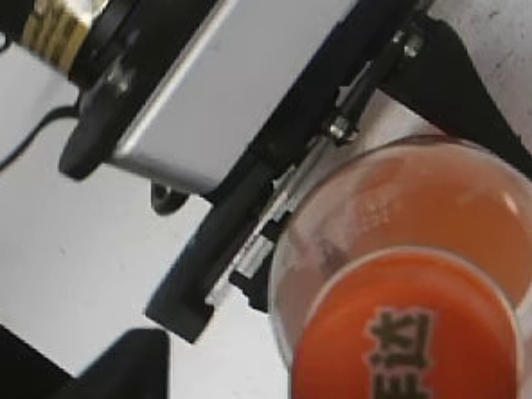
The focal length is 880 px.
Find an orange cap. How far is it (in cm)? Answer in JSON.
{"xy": [405, 365], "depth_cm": 10.7}
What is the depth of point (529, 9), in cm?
32.7
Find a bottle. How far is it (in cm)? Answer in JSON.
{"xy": [425, 290], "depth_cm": 10.8}
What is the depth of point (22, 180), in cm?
35.8
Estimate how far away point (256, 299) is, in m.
0.26
